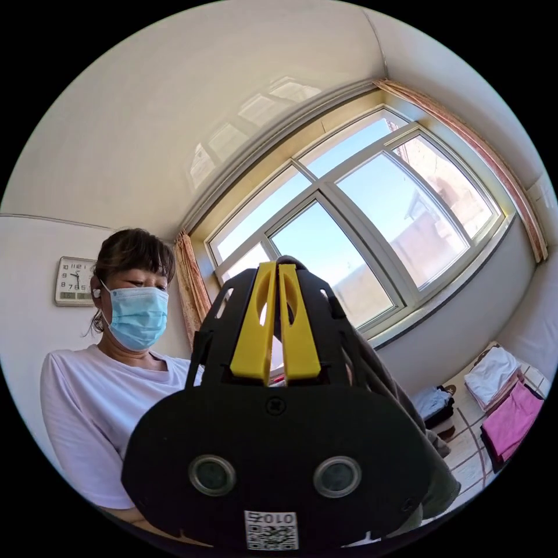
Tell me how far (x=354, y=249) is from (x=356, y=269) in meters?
0.18

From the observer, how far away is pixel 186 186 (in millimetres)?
1523

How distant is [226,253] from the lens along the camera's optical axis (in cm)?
212.3

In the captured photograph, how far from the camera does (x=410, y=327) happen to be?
812mm

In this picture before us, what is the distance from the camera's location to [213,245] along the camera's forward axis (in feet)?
7.53

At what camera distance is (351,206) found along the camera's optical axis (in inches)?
50.12

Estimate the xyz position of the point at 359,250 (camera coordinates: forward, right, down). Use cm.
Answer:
(124.5, 67.2, -29.0)

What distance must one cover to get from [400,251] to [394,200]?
482mm

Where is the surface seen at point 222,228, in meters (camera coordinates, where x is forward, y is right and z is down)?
(2.136, -0.790, -0.791)

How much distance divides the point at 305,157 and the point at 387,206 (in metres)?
1.08

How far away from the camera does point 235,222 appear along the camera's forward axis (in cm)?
205.4

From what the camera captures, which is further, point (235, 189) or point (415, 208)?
point (235, 189)

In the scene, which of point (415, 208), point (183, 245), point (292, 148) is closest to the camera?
point (415, 208)

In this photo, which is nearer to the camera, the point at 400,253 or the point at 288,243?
the point at 400,253

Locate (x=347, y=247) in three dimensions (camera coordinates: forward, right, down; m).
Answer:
(1.337, 0.601, -0.331)

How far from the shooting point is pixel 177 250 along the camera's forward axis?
6.488 feet

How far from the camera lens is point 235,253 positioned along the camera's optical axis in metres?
1.95

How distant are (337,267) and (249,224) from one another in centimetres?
121.8

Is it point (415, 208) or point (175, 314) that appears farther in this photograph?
point (175, 314)

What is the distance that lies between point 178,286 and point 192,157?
152.9cm

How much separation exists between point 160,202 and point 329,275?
209.2 centimetres

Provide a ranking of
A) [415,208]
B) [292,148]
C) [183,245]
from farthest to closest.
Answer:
[183,245], [292,148], [415,208]

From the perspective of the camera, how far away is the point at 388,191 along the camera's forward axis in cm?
113.7
